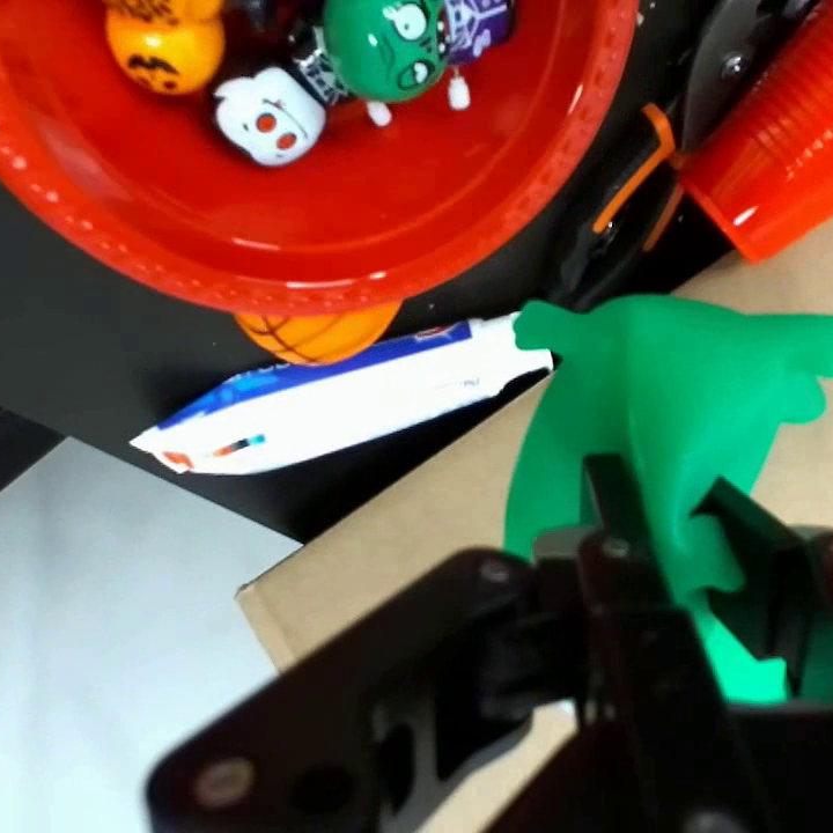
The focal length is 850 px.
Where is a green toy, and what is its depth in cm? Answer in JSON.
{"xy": [380, 38], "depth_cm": 23.8}
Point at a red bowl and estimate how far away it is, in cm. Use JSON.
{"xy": [323, 235], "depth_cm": 26.1}
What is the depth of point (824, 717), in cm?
9.3
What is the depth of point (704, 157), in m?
0.326
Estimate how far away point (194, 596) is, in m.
1.025
